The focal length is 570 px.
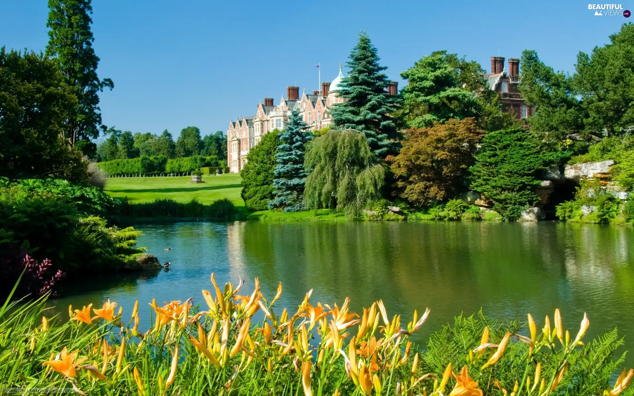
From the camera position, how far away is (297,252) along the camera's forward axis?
14188 mm

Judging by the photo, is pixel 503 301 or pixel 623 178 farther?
pixel 623 178

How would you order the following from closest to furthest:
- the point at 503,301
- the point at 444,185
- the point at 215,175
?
the point at 503,301
the point at 444,185
the point at 215,175

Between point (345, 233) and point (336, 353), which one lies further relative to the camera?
point (345, 233)

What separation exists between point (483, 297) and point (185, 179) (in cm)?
5314

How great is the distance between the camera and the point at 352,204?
24406mm

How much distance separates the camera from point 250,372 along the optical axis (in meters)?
2.36

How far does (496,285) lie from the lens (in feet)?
31.2

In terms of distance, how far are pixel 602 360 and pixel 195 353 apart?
1.91m

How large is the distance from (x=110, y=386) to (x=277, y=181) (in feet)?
82.9

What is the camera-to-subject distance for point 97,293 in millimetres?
9133

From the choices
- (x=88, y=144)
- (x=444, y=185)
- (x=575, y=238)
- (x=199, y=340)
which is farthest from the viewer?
(x=88, y=144)

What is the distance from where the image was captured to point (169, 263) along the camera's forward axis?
1202 centimetres

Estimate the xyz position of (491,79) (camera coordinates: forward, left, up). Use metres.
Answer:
(49.28, -15.10, 10.32)

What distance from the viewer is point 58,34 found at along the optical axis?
102ft

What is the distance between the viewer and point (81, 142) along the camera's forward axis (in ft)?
102

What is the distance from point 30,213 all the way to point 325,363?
836 cm

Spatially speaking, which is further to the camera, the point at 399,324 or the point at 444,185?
the point at 444,185

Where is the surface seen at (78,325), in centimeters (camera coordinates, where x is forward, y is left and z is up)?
(264, 111, -59)

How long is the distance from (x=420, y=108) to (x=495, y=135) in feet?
18.7

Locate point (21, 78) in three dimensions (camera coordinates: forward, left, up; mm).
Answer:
(20859, 10828, 4381)

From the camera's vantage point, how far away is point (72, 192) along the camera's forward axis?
14.3m

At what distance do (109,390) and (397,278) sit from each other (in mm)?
8628
